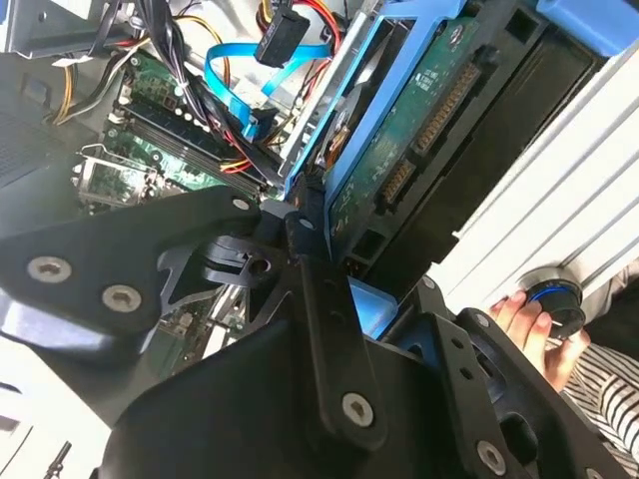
Q1. Say the depth of the dark plug at <285, 40>. In cm, please.
A1. Looks like 16.6 cm.

Q2. Estimate depth: the disk at <419, 111>. In cm, please.
A2. I'd estimate 10.2 cm.

Q3. Can you tell how far the spot at pixel <78, 147> is from the camera in cm?
A3. About 35.0 cm from the camera.

Q4. How far away does the spot at pixel <273, 157> sit from the point where this was shot in cm?
A4. Somewhere near 30.5 cm.

Q5. what depth is the spot at pixel <423, 422> at
In cm, please.
A5. About 7.4 cm from the camera.

Q6. What distance separates the spot at pixel <295, 224> from the dark plug at <285, 40> in cm?
A6. Around 9.3 cm, point to point.

Q7. What's the z-distance of the spot at pixel <638, 133> from the camera in cm?
A7. Its depth is about 36.0 cm.

